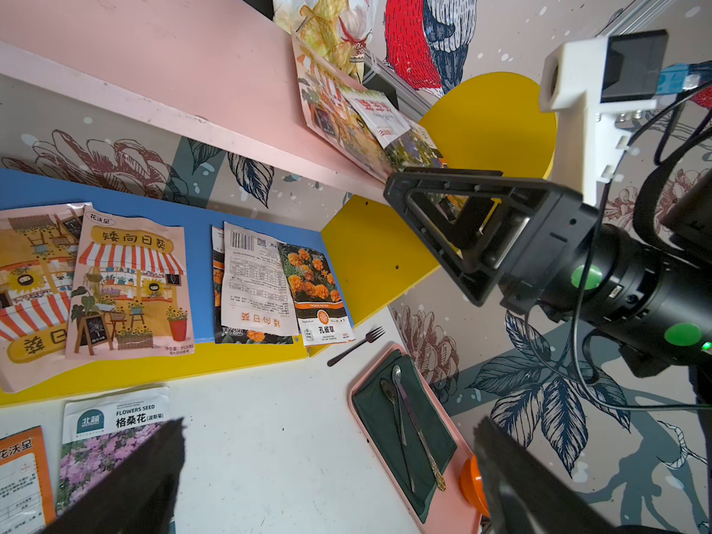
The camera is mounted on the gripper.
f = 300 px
**Question:** What distance is the surface at (265, 453) from the camera at (centimeters)?
**Answer:** The surface at (265, 453) sits about 46.5 cm away.

**Question:** How far does the surface at (112, 447) lie from the point of view of this shot (centimeters)?
**Answer:** 34.0 cm from the camera.

**Question:** What is the depth value of the surface at (281, 471) (centimeters)?
**Answer:** It's roughly 46.8 cm from the lens.

**Question:** Tell me the distance between the camera and the surface at (438, 147). Report lengths in centimeters.
**Answer:** 45.0 cm from the camera.

**Question:** When you look at this picture and think about how far things are from the camera, which would you say is nearer, the surface at (72, 236) or the surface at (322, 366)?
**Answer:** That's the surface at (72, 236).

**Question:** Please report the distance between the lens and the surface at (136, 460). Report lengths in centimeters.
**Answer:** I'd say 7.1 cm.

**Question:** What's the length of the vector from the surface at (112, 447) to the surface at (281, 471) (centimeters)?
**Answer:** Around 23.7 cm.

**Question:** how far apart the surface at (265, 453) and the surface at (438, 147)
Report lengths in centimeters.
**Answer:** About 51.2 cm, straight-line.

